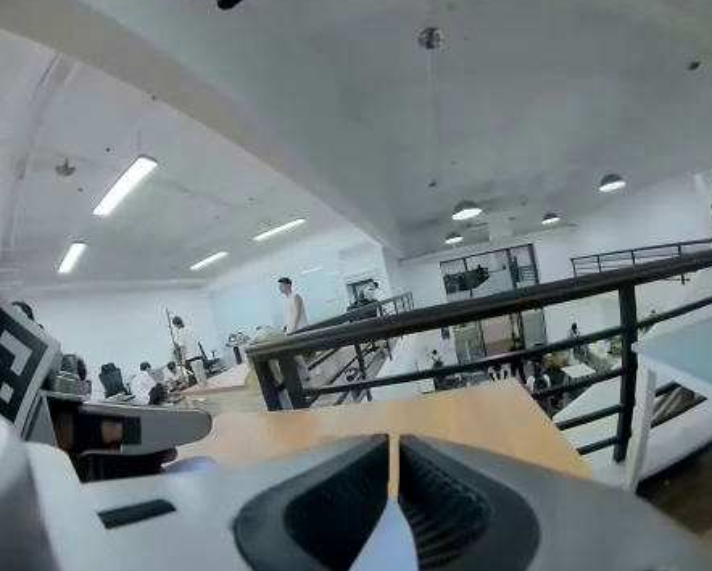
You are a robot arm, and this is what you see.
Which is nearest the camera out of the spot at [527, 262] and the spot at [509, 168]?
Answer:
the spot at [509, 168]
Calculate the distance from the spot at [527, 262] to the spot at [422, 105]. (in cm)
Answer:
511 centimetres
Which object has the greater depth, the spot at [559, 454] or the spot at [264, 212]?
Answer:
the spot at [264, 212]
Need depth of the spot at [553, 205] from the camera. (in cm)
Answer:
494 centimetres
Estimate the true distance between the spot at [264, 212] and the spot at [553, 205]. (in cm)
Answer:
700 centimetres
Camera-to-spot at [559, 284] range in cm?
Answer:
63 centimetres
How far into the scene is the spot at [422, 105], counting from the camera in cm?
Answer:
281 centimetres
